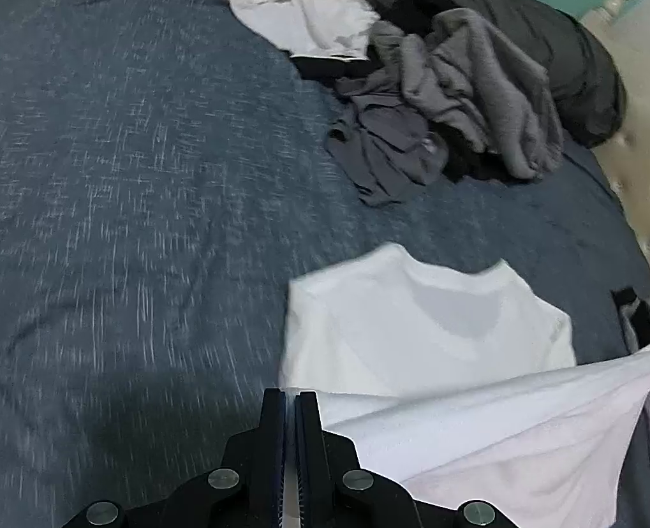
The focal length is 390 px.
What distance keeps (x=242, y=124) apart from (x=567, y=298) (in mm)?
447

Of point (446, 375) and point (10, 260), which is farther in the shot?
point (446, 375)

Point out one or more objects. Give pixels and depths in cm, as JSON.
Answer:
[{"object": "blue bed", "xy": [30, 194], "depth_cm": 19.0}, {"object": "white shirt", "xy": [420, 326], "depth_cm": 29.2}]

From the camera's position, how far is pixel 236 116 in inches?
12.07

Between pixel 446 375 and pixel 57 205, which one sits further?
pixel 446 375

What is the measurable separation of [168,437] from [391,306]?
178 mm

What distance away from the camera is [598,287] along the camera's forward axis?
548mm

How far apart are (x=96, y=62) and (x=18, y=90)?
0.073m

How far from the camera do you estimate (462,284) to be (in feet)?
1.138

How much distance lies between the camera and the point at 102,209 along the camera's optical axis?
0.211 m

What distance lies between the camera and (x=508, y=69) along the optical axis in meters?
0.408

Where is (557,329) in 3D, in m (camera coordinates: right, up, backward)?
(0.272, -0.069, -0.399)

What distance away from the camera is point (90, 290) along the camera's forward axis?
0.615ft

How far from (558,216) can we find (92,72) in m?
0.662

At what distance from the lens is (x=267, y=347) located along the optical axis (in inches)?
8.99

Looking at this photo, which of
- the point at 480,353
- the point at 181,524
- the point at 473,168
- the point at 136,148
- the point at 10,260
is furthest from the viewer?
the point at 473,168

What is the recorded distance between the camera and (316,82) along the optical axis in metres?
0.391

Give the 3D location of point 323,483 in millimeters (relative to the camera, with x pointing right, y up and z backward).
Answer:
(0, -42, -68)
